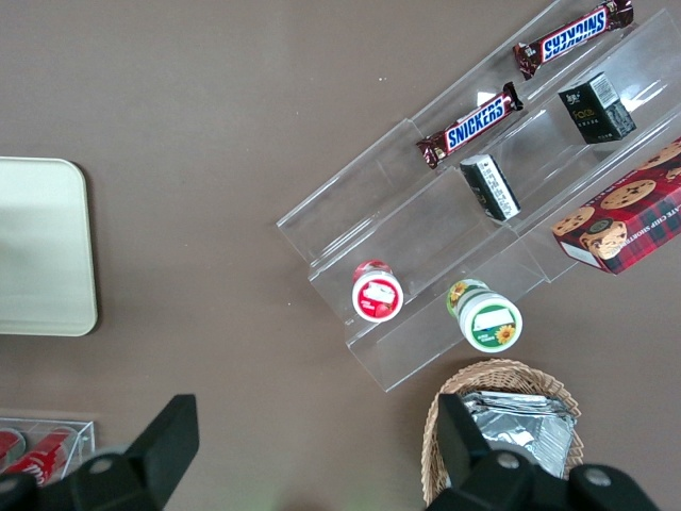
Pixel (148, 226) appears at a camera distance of 59.9cm.
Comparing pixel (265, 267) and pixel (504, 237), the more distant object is pixel (265, 267).
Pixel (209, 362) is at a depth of 64.0cm.
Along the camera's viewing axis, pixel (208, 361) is 63.9cm out.
